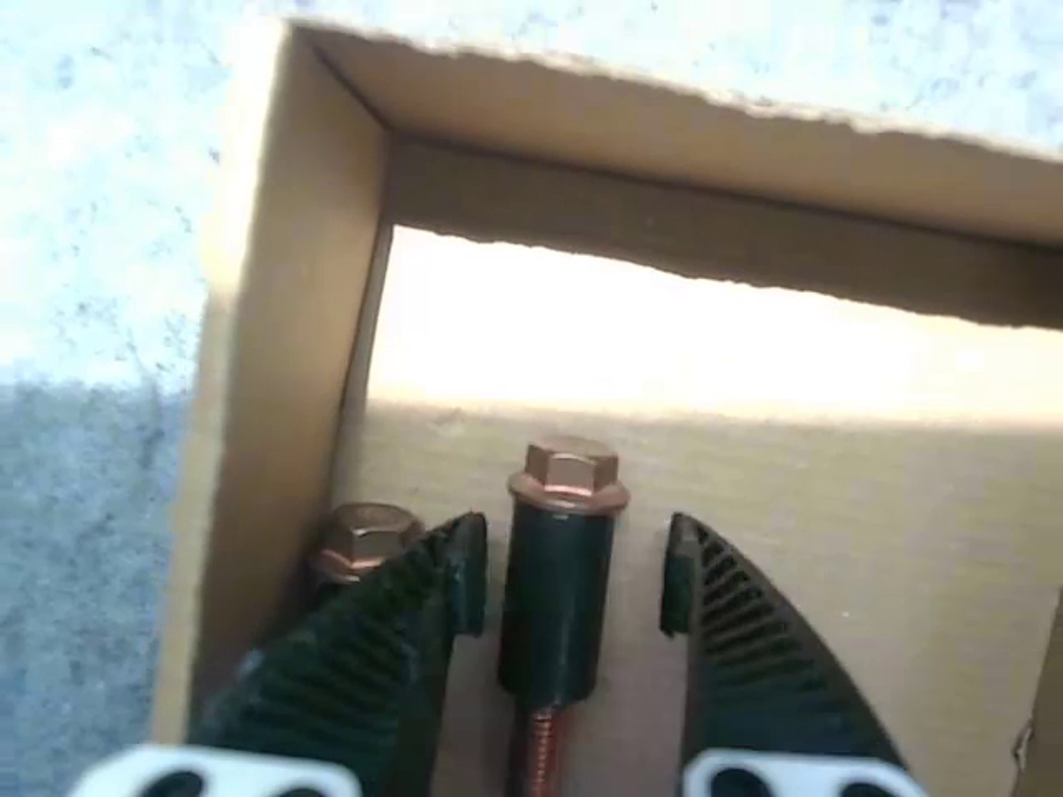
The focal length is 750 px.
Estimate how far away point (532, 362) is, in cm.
13.9
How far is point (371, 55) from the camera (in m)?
0.090
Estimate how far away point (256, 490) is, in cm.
10.1
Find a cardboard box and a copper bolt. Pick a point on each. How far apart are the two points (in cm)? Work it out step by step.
Cardboard box: at (851, 407), depth ≈ 14.2 cm
Copper bolt: at (362, 535), depth ≈ 12.3 cm
Gap in the image plane ≈ 9.0 cm
Depth gap = 14.2 - 12.3 = 1.9 cm
Total distance = √(gap in the image plane² + depth gap²) = √(9.0² + 1.9²) = 9.2 cm
